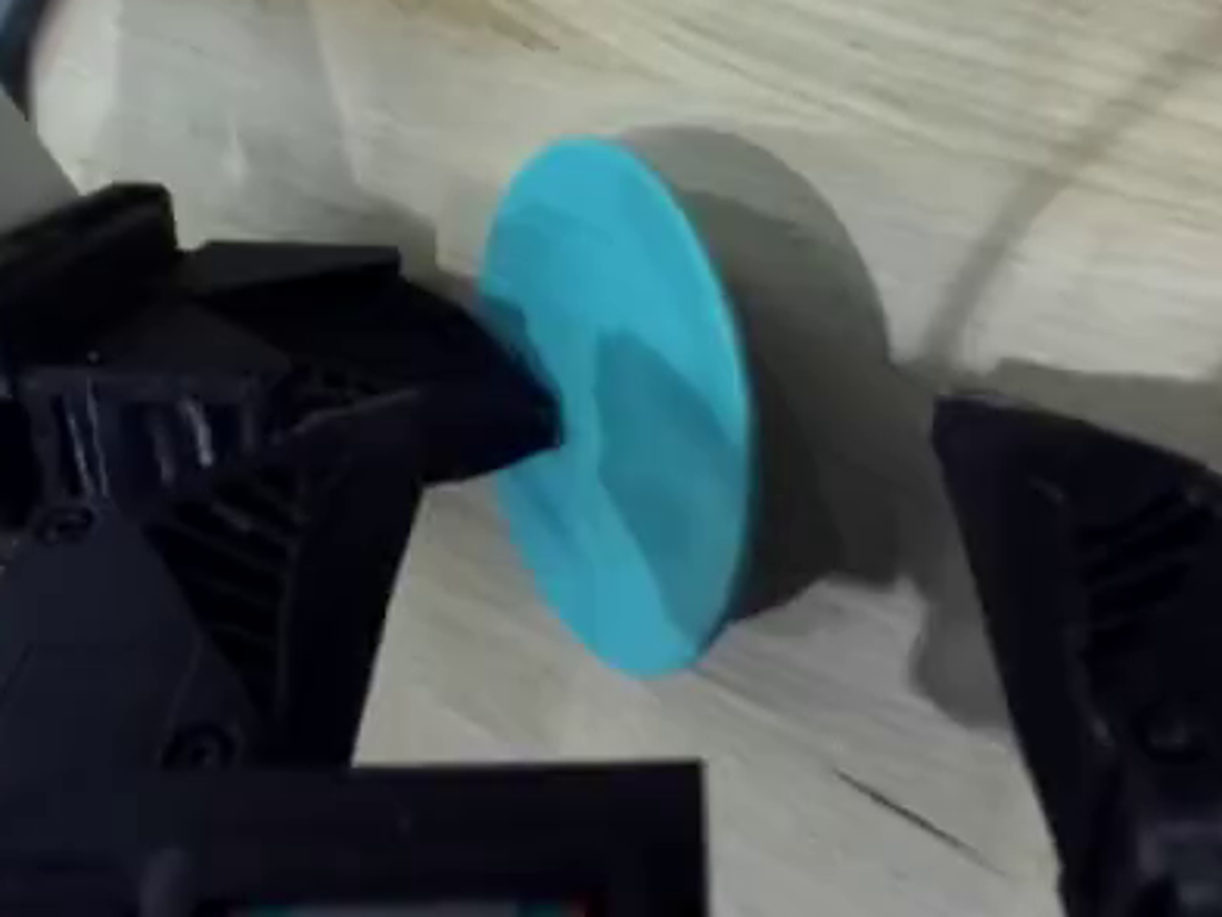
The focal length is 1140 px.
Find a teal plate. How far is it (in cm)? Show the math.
Location: (607, 309)
Opposite edges: (596, 141), (646, 674)
Size in pixels = sqrt((646 - 596)^2 + (674 - 141)^2) = 535 px
Actual size ≈ 11.4 cm
Distance = focal length * actual size / size in pixels = 1140 * 11.4 / 535 = 24.3 cm
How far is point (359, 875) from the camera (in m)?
0.096
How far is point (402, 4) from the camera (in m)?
0.297
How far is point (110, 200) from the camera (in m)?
0.278
